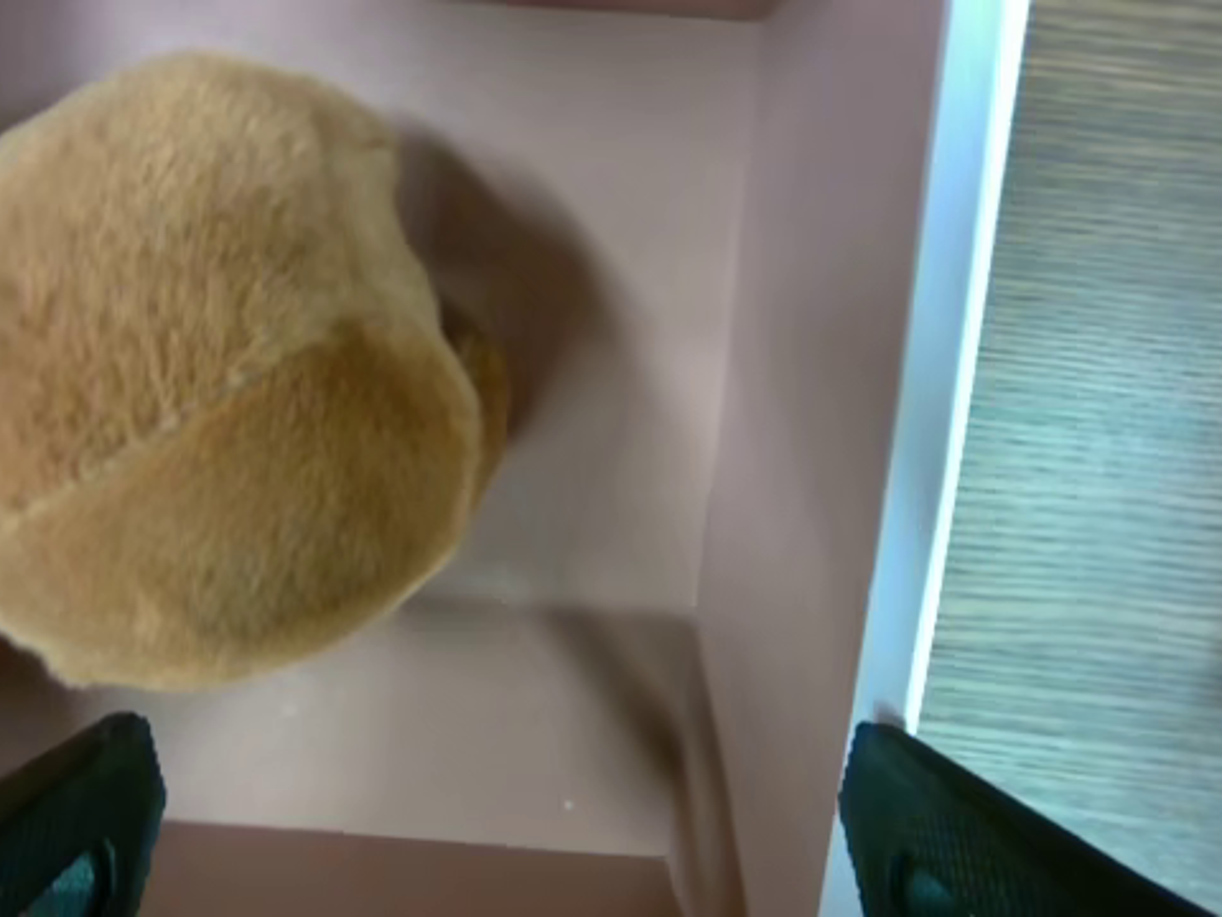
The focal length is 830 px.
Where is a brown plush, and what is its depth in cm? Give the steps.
Location: (154, 398)
Edges: (18, 128), (311, 649)
Size in pixels = √((311 - 18)² + (649 - 128)²) = 598 px
True size ≈ 7.5 cm
Depth = focal length × true size / size in pixels = 830 × 7.5 / 598 = 10.4 cm
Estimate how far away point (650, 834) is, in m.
0.20
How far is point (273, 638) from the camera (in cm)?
10.3
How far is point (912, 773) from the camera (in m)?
0.08
